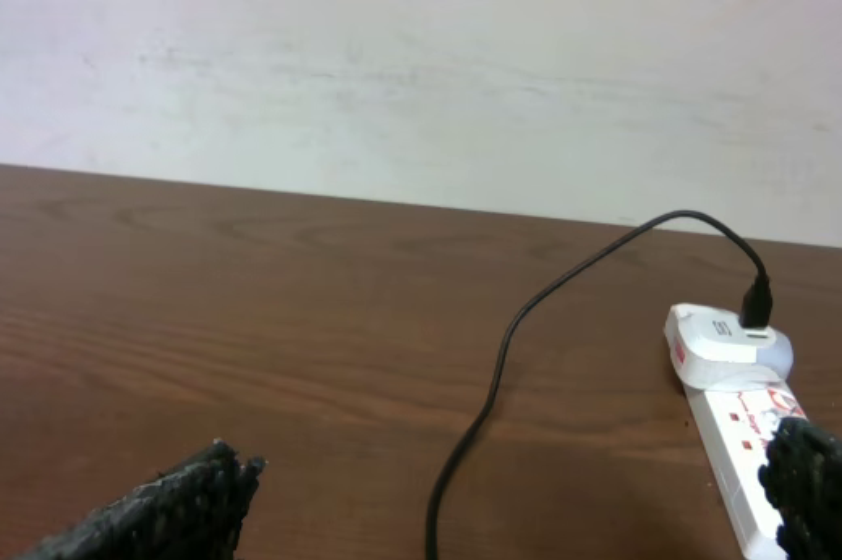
the white adaptor L/R of the fingertips: right
remaining end effector advance to the white adaptor: 8.0 inches
